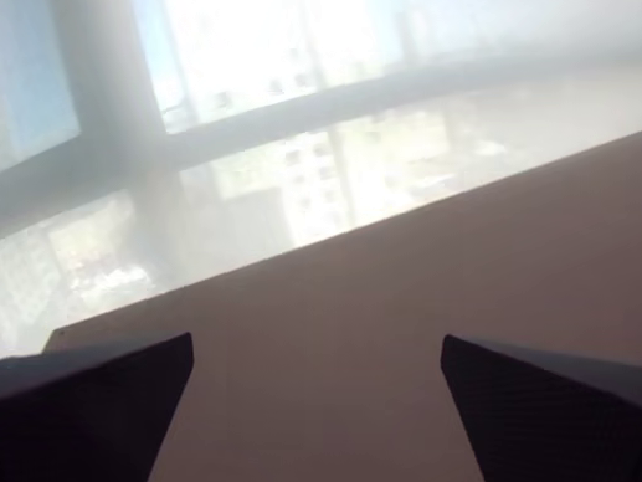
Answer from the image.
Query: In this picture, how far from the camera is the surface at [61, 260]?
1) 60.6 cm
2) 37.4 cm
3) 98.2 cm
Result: 1)
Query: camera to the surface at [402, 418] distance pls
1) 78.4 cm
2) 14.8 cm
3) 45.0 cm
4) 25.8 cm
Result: 4)
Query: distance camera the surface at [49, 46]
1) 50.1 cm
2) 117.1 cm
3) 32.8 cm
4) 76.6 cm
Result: 1)
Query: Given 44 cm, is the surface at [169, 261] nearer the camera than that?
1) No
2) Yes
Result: 1)
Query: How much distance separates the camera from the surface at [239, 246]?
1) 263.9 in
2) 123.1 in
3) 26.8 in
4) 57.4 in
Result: 3)
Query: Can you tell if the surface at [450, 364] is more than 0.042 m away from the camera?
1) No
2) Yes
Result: 2)
